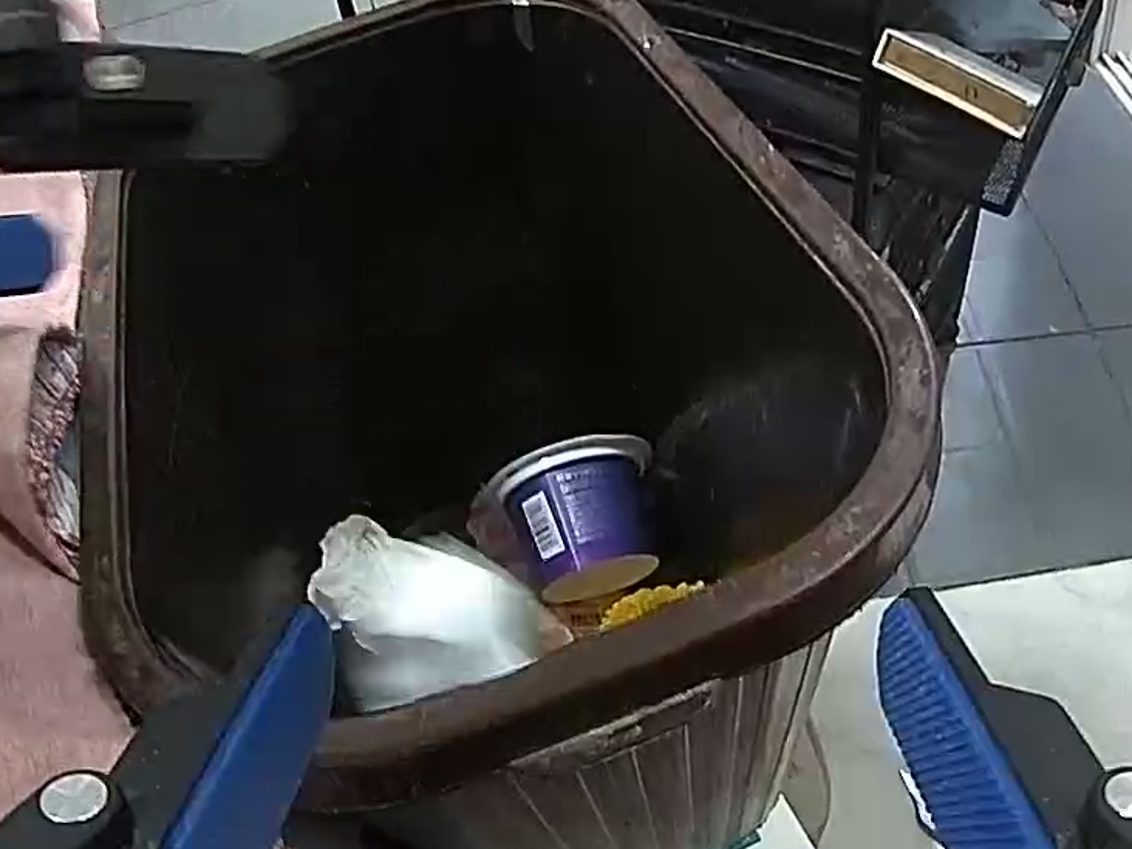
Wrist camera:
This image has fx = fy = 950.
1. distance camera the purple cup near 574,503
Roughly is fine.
46cm
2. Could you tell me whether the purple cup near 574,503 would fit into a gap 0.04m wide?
nope
